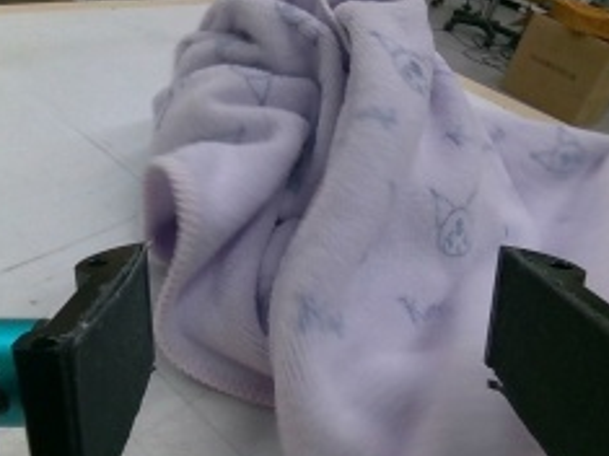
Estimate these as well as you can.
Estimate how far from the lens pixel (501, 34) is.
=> around 143.4 in
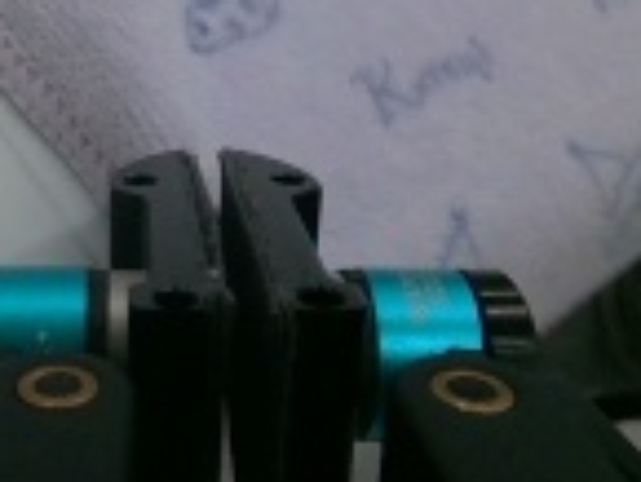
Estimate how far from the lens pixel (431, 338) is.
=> around 3.3 in
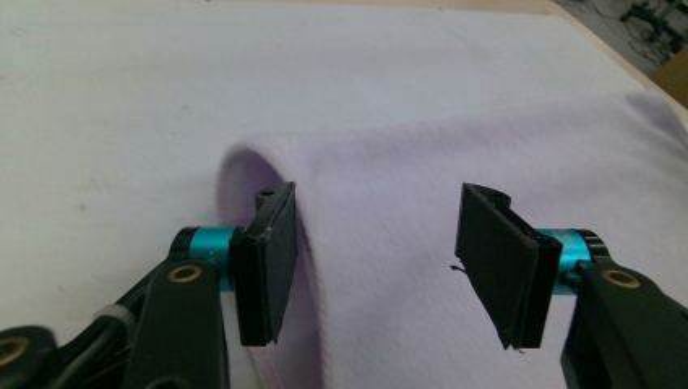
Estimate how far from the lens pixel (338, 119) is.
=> around 7.5 in
